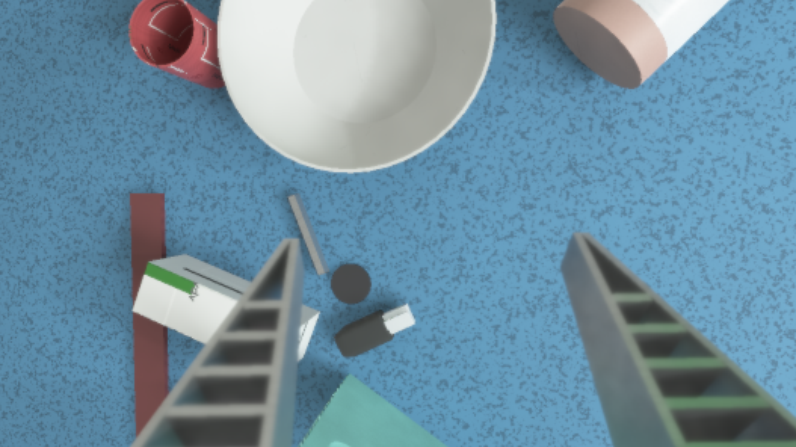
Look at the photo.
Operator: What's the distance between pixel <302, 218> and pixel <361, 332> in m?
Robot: Roughly 0.07 metres
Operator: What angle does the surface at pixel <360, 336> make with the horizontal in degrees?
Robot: Roughly 2°
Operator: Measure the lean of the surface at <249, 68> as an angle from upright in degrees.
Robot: Roughly 37°
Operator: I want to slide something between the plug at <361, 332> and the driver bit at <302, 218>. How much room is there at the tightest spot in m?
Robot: Roughly 0.03 metres
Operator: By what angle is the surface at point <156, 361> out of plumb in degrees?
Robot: Roughly 87°
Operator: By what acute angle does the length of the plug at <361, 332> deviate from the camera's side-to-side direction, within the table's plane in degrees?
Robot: Roughly 26°
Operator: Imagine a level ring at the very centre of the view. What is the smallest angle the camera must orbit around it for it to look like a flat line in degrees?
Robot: Roughly 82°
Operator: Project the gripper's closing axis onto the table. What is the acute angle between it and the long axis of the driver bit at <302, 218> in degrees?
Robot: Roughly 69°
